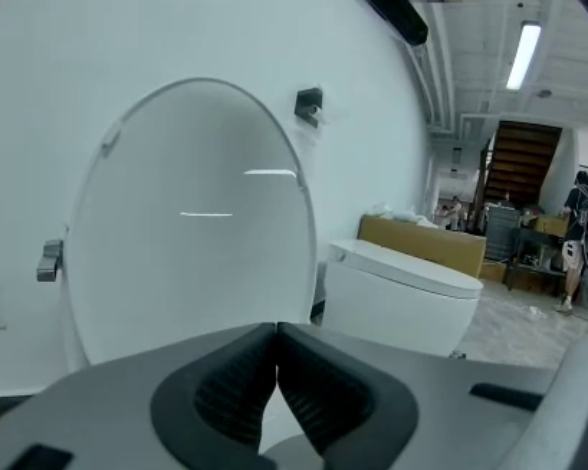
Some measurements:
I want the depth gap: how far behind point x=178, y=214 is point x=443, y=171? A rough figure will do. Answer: around 428 centimetres
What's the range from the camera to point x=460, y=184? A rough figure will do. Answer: around 443 centimetres
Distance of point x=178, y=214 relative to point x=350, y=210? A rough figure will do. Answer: around 125 centimetres
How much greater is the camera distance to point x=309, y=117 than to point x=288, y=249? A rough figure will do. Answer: around 49 centimetres
